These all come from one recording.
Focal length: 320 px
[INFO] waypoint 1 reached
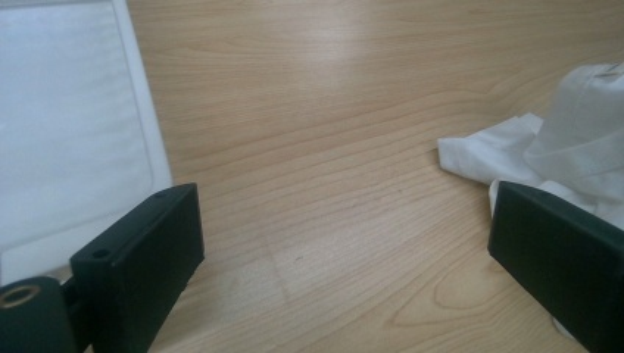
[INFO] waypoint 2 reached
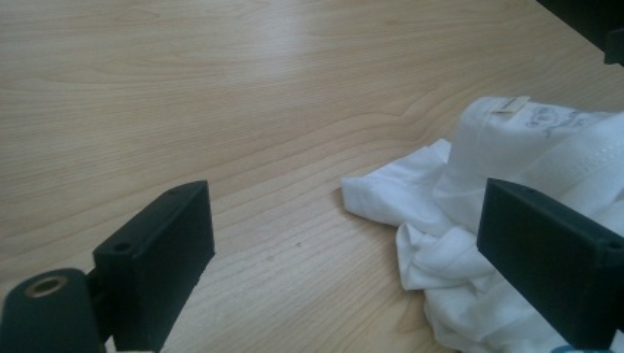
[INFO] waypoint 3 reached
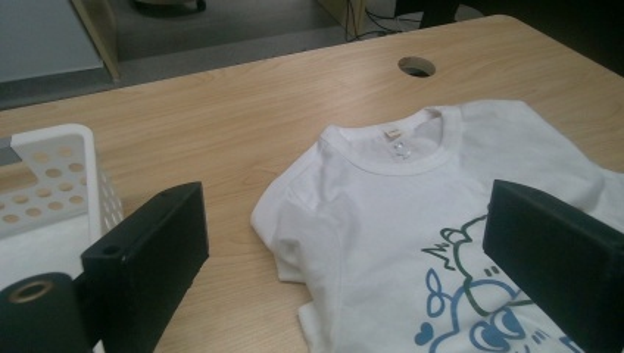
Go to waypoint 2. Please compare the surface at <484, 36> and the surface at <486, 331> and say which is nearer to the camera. surface at <486, 331>
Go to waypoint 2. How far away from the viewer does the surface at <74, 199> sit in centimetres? 17
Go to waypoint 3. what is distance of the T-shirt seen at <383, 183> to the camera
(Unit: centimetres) 29
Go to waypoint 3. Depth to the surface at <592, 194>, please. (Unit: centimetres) 27
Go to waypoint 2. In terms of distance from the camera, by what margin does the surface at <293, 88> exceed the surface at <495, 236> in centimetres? 15
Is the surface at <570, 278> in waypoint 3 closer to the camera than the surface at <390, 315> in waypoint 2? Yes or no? Yes.
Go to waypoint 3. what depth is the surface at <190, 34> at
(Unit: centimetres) 150
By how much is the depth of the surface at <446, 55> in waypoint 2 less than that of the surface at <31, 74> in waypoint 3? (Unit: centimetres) 85
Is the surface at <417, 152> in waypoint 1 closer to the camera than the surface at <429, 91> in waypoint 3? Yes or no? Yes.
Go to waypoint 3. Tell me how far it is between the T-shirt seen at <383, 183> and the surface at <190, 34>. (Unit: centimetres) 153
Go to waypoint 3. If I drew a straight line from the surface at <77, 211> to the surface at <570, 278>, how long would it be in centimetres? 30
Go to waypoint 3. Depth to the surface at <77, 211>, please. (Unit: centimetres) 25
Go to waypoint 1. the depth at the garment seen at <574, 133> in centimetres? 18
